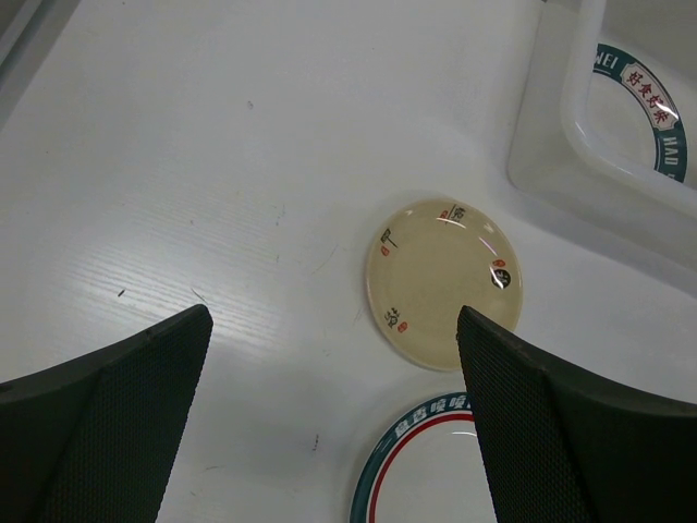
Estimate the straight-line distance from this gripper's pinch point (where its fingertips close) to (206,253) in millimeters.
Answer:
214

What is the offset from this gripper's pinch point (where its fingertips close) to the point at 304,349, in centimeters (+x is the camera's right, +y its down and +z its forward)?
(-2.9, 5.0, 19.2)

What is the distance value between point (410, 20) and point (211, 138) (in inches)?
9.56

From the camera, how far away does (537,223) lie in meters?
0.43

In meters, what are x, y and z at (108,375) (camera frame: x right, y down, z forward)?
(-0.051, 0.023, 0.090)

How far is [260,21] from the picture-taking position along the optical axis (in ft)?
1.27

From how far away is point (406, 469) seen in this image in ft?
1.13

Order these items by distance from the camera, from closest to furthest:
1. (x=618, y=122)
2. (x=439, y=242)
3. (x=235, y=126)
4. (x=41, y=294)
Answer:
(x=41, y=294), (x=235, y=126), (x=439, y=242), (x=618, y=122)

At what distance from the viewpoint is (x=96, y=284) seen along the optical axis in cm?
30.8

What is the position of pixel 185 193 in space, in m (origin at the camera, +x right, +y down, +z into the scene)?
(-0.129, -0.057, 0.338)

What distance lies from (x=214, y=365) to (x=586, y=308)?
35.7cm

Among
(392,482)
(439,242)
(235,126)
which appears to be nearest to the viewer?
(392,482)

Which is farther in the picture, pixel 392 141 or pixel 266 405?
pixel 392 141

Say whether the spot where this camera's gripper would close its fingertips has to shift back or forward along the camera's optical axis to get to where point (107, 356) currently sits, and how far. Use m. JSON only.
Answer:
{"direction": "back", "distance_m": 0.052}

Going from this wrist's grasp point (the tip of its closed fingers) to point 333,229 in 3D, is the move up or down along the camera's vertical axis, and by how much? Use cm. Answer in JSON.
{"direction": "up", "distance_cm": 4.7}

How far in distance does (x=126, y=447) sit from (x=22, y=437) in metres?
0.03

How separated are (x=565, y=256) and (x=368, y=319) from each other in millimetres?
222

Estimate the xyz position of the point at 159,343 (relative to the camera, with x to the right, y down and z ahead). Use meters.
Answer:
(-0.050, 0.021, 0.112)

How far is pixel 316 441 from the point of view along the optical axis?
33.1 cm

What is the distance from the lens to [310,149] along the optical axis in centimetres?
37.5

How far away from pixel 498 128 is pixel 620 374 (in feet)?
0.91

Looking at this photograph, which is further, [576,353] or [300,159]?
[576,353]

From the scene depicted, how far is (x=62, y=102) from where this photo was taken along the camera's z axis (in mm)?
325

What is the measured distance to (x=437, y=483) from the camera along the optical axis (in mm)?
349

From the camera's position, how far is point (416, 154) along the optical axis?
40.5 centimetres

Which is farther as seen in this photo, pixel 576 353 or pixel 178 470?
pixel 576 353

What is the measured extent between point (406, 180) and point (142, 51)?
0.819ft
